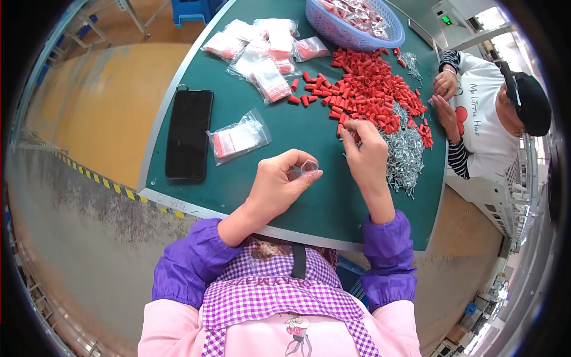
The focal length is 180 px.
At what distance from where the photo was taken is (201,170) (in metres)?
0.284

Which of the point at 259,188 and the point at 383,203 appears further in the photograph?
the point at 383,203

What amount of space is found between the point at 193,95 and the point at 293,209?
28.0 cm

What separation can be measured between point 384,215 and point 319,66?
12.81 inches

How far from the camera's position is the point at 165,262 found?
0.225 metres

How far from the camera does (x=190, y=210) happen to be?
29.4cm

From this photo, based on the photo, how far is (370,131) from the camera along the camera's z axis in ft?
0.817

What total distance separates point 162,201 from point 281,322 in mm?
278

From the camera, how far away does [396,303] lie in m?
0.220

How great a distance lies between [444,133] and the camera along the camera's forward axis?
1.412 ft

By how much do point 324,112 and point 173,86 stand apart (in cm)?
30.9

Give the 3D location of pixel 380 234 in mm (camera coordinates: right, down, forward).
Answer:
(159, 79, 269)

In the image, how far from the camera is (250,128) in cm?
29.5

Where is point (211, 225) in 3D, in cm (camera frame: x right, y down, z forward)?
(-11.1, 5.9, 25.7)

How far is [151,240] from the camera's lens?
955 millimetres

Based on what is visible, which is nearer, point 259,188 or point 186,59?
point 259,188

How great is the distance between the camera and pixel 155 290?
19.1cm

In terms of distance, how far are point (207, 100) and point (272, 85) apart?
120mm

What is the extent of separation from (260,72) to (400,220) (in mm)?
364

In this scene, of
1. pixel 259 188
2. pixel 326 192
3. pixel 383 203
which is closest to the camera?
pixel 259 188

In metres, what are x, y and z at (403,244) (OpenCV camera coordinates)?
(0.208, 0.102, 0.261)

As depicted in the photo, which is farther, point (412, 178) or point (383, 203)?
point (412, 178)

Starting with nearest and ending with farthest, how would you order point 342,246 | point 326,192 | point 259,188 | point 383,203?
point 259,188 < point 383,203 < point 326,192 < point 342,246
